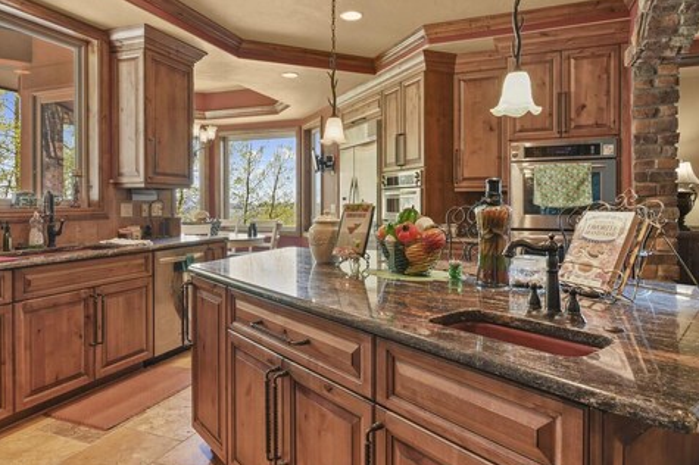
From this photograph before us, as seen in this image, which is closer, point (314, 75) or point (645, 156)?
point (645, 156)

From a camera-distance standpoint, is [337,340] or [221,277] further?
[221,277]

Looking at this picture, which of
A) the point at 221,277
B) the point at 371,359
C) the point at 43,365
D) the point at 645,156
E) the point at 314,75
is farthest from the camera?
the point at 314,75

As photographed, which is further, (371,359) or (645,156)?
(645,156)

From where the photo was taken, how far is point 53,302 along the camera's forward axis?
265 cm

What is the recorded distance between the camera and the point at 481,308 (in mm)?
1351

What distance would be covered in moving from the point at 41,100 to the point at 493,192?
3153 mm

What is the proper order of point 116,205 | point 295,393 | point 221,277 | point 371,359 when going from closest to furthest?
point 371,359 < point 295,393 < point 221,277 < point 116,205

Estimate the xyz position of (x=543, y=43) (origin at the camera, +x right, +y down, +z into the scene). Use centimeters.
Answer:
(151, -148, 383)

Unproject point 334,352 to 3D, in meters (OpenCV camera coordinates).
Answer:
(-0.04, 0.33, 1.36)

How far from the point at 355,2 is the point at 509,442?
10.8ft

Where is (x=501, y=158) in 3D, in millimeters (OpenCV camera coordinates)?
(1264, -628, 4147)

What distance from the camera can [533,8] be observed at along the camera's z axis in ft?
12.1

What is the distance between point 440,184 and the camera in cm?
436

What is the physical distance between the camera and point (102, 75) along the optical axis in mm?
3546

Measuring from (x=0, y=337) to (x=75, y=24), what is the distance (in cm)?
220

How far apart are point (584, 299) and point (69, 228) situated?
3.25 metres

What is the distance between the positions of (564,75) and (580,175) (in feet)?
2.59

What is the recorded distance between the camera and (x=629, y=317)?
1258 millimetres

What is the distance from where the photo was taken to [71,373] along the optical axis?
9.20 ft

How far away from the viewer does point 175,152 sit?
3.91 m

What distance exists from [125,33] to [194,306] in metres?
2.41

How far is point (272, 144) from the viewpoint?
24.0 feet
